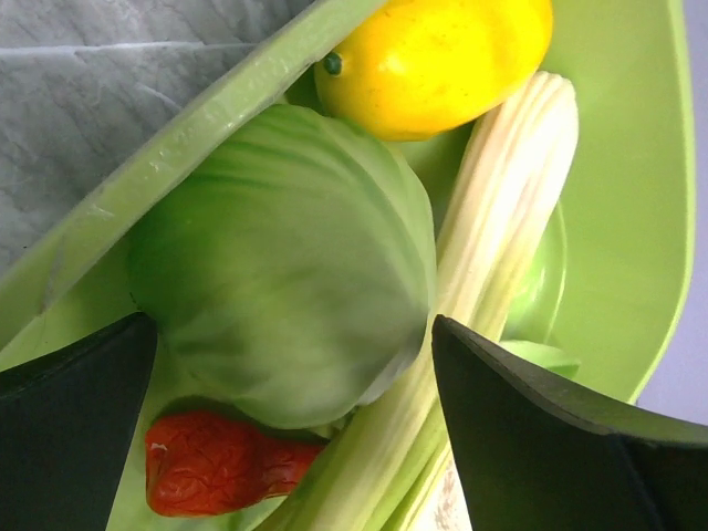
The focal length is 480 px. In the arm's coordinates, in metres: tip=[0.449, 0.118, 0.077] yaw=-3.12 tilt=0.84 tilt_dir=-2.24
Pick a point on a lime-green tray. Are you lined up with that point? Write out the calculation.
Lime-green tray: pixel (601, 299)
Where the gripper would land if it went straight down: (292, 324)
Offset right in the image ~ 0.232 m
Offset up in the image ~ -0.039 m (measured parallel to the ground, though from here the point appears above the landing spot)
Image right, in the arm's axes = (cos(yaw), sin(yaw)) = (cos(-3.12), sin(-3.12)) = (-1.000, -0.022)
Image up, in the arm's axes = (-sin(yaw), cos(yaw)) = (0.022, -1.000)
Move = offset right * image right + offset up * image up = 0.232 * (-1.000, -0.022) + (-0.039) * (0.022, -1.000) = (-0.233, 0.034) m
New position = tip + move = (0.449, 0.118) + (-0.233, 0.034) = (0.216, 0.152) m
Length of the move = sqrt((-0.233)**2 + 0.034**2) = 0.235 m
Lined up (within 0.02 m)? 0.235 >= 0.02, so no
